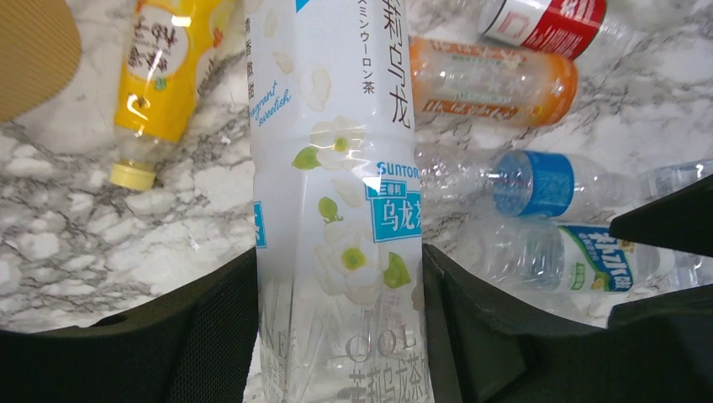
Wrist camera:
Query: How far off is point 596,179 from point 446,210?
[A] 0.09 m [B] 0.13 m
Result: B
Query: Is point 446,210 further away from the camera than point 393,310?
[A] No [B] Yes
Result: B
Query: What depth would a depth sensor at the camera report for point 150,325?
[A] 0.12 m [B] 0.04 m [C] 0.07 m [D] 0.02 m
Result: C
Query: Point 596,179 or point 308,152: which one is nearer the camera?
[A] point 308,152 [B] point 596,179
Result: A
